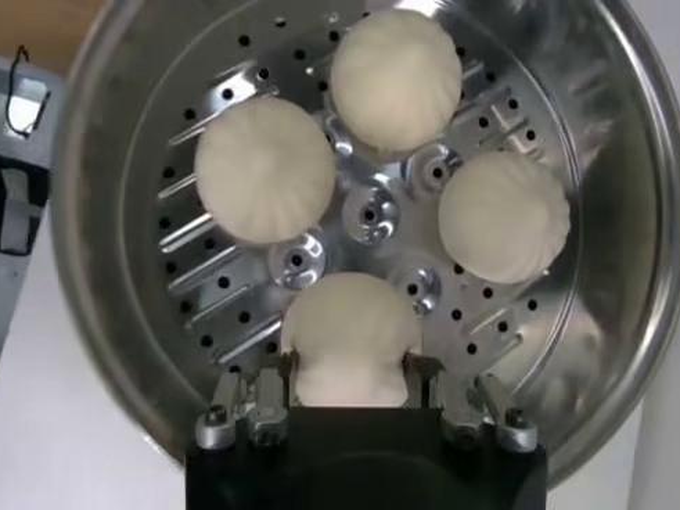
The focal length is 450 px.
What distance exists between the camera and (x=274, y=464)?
136mm

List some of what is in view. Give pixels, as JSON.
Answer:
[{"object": "held baozi", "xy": [349, 326]}]

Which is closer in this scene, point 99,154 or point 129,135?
point 99,154

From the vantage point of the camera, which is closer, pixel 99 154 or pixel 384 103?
pixel 99 154

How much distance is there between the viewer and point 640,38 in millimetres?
224

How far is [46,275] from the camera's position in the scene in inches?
14.67

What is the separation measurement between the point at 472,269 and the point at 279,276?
0.110 meters

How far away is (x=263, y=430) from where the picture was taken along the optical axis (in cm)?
14.4

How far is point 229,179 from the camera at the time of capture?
21.8cm

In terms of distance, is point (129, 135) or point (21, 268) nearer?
point (129, 135)

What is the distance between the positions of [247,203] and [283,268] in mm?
54

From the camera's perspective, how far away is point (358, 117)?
0.831 ft

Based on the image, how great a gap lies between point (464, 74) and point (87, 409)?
38.6 centimetres

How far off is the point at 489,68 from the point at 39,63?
1162 millimetres

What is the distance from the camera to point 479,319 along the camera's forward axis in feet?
0.925

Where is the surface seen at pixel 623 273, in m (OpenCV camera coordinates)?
(0.154, 0.010, 0.248)

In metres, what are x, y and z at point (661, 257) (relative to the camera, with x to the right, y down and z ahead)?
(0.161, 0.001, 0.229)

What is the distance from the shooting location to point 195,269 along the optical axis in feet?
0.828
